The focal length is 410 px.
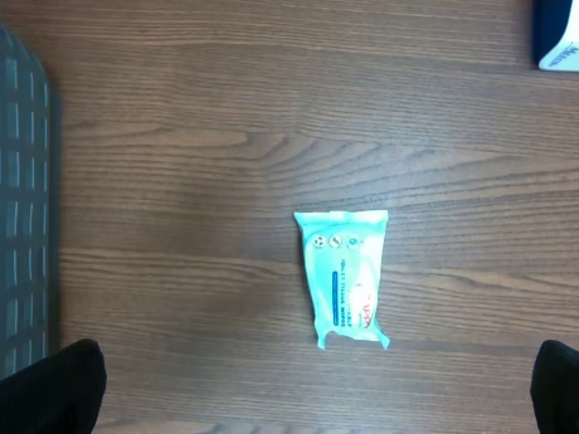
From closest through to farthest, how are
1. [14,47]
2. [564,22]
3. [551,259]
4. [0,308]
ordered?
1. [0,308]
2. [14,47]
3. [564,22]
4. [551,259]

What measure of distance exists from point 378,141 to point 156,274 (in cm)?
25.3

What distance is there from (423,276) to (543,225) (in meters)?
0.133

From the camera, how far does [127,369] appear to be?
0.402 m

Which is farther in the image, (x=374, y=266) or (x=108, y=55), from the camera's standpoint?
(x=108, y=55)

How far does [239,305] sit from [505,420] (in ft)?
0.954

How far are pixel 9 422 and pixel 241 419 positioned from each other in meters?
0.367

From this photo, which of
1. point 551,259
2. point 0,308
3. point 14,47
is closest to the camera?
point 0,308

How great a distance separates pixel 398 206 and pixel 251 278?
161 millimetres

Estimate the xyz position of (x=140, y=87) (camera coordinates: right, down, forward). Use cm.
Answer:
(-14.5, -12.7, 40.7)

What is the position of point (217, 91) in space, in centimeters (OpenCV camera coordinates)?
(-7.0, -12.3, 40.6)

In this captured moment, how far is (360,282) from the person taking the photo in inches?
14.37

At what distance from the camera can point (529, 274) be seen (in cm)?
39.8

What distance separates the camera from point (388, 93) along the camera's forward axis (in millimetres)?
404

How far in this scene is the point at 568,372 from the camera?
73 millimetres

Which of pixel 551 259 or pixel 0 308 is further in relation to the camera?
pixel 551 259

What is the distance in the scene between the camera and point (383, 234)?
381 millimetres

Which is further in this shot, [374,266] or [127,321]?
[127,321]

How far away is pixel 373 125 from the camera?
0.403 m

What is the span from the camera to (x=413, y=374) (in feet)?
1.304

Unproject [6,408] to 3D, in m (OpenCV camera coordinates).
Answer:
(-0.047, 0.032, 0.070)

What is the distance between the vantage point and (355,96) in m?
0.404

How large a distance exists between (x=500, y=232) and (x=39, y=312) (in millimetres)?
430
